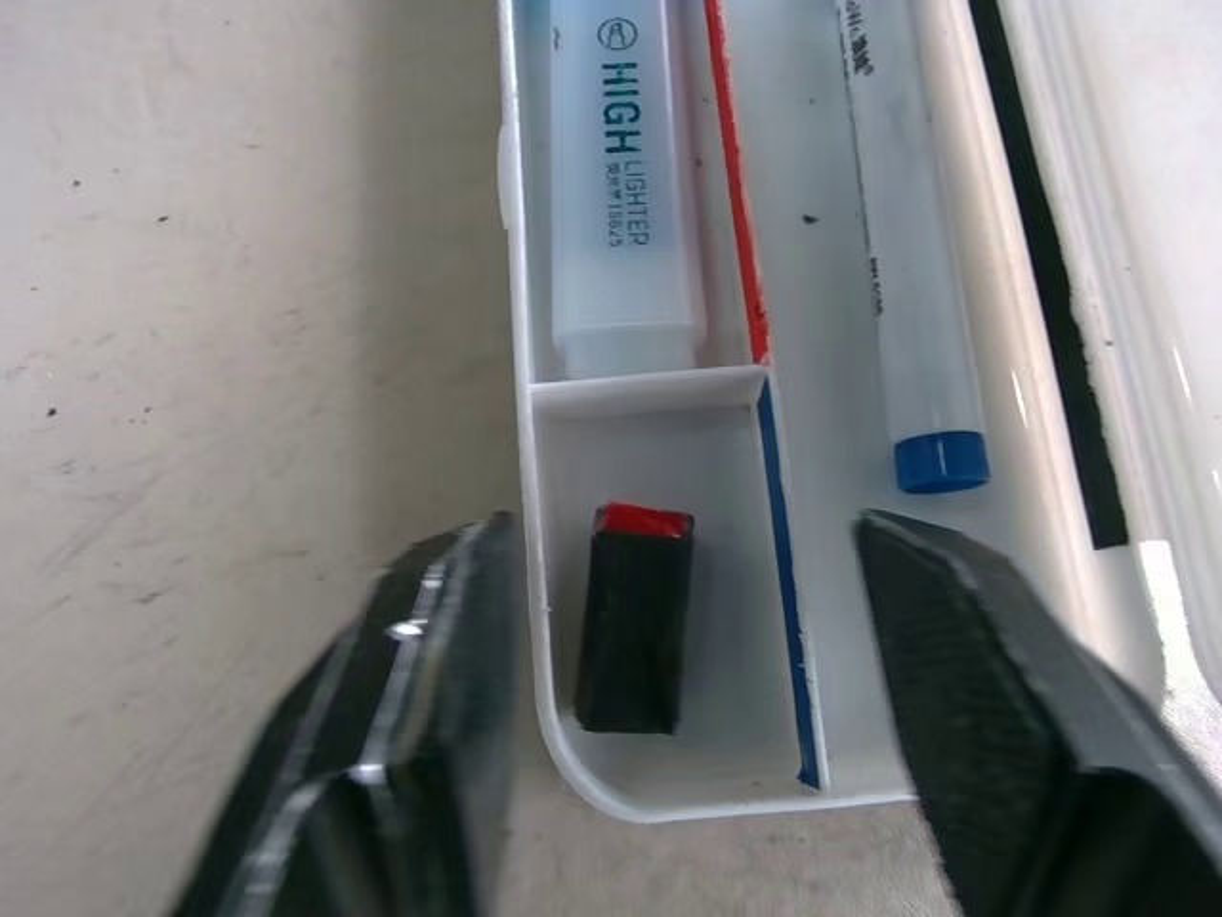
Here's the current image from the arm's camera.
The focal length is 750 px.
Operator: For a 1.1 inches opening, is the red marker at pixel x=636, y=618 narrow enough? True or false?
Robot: True
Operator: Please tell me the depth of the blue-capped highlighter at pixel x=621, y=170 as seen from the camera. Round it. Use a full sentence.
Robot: Seen from the camera, the blue-capped highlighter at pixel x=621, y=170 lies at a depth of 5 inches.
